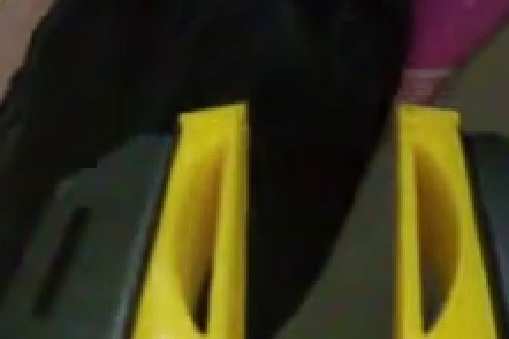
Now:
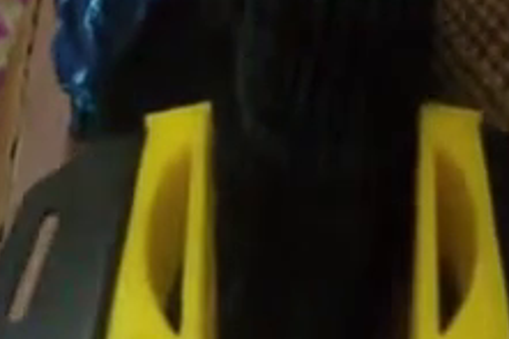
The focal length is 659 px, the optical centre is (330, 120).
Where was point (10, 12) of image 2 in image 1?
out of view
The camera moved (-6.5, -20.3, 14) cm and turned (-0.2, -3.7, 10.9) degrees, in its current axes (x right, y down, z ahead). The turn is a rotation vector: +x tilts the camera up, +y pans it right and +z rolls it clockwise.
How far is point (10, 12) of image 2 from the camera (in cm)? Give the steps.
Match in image 1: out of view, so can't triangulate
Depth by eye ~ 226.4 cm
